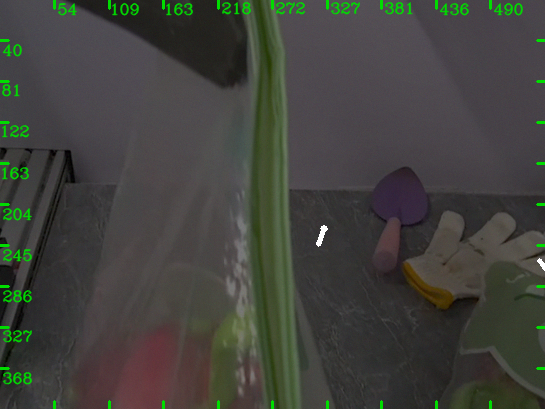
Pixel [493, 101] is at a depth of 75.3 cm.
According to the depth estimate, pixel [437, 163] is 78.9 cm from the camera.
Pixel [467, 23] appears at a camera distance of 69.9 cm.
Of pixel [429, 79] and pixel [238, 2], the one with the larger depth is pixel [429, 79].
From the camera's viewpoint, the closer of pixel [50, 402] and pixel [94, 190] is pixel [50, 402].
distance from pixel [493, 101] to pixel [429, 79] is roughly 9.7 cm
